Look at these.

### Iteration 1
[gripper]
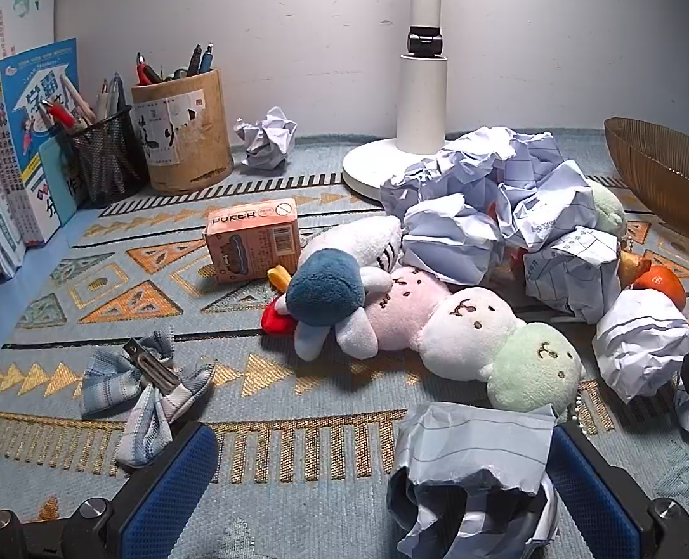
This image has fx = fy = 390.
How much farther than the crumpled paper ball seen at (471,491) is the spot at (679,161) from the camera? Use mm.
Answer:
273 millimeters.
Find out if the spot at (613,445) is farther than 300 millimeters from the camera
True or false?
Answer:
False.

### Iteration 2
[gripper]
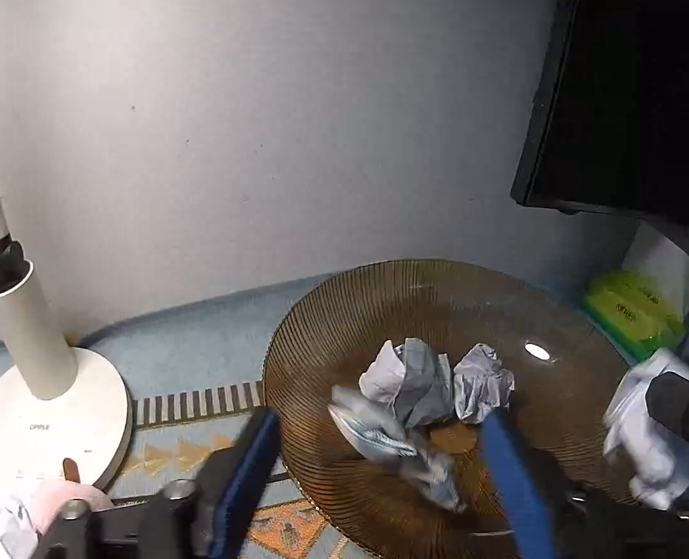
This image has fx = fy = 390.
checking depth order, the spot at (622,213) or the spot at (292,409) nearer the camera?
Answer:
The spot at (292,409).
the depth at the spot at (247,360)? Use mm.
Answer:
320 millimeters.
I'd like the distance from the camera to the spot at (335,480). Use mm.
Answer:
209 millimeters.

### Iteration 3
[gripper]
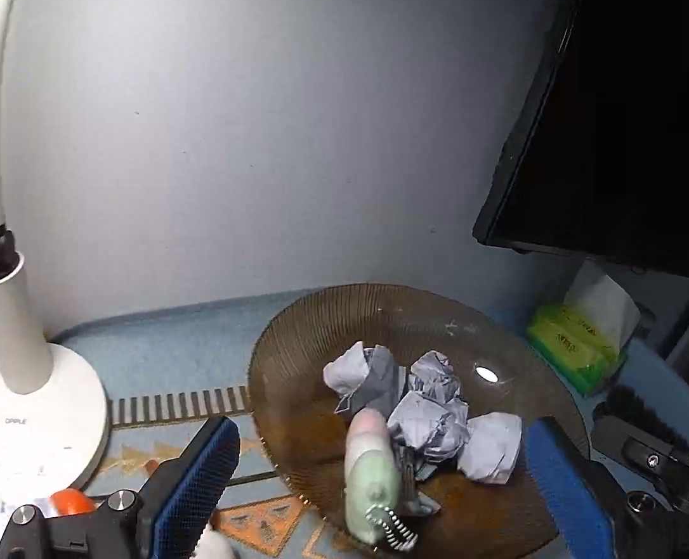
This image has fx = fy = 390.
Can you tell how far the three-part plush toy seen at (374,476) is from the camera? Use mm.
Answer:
192 millimeters.
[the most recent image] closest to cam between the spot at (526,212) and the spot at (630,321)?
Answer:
The spot at (526,212).
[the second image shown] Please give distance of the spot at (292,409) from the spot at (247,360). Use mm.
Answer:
105 millimeters.
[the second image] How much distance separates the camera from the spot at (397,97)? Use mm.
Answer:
295 millimeters.
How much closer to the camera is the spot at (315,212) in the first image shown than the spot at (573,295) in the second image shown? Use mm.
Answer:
145 millimeters.
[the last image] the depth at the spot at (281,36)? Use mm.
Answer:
252 millimeters.
